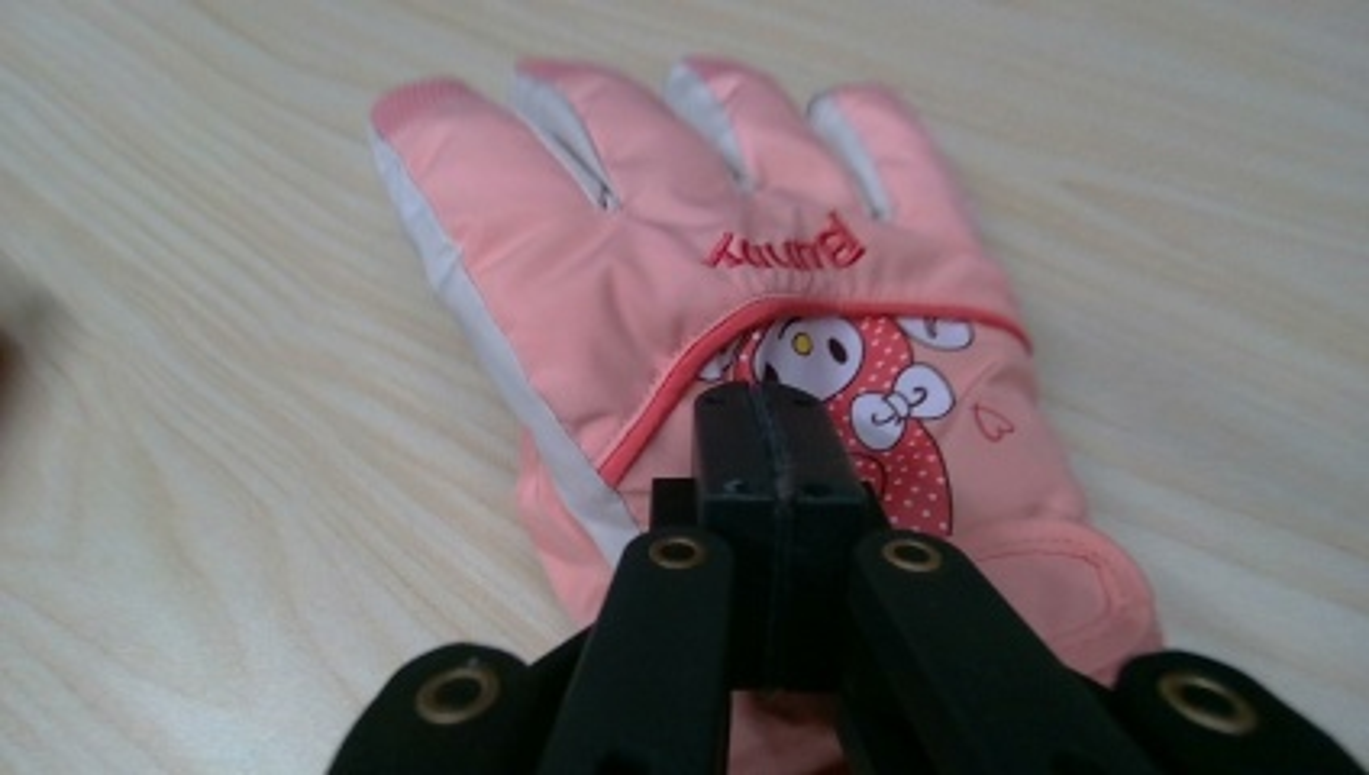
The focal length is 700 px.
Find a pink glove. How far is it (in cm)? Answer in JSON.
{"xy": [702, 237], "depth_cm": 10.9}
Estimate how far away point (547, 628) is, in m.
0.138
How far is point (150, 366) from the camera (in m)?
0.177
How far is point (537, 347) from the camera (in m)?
0.095
